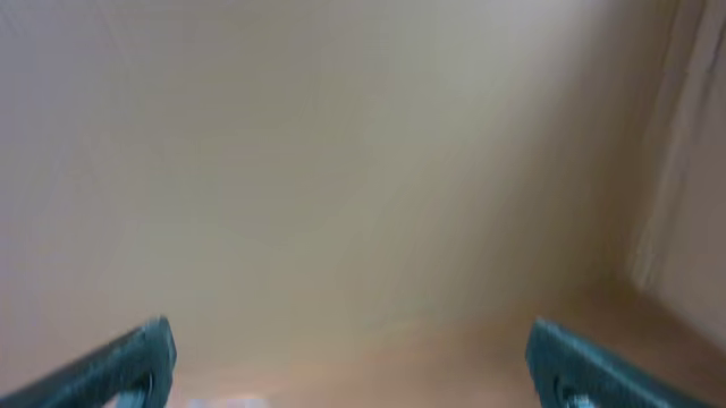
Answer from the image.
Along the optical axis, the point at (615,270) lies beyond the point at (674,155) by 123 mm.
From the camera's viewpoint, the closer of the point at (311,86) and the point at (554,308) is the point at (311,86).
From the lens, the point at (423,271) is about 648 mm away.
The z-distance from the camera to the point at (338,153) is 533 mm.
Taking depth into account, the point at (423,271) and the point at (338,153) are 266 mm apart.
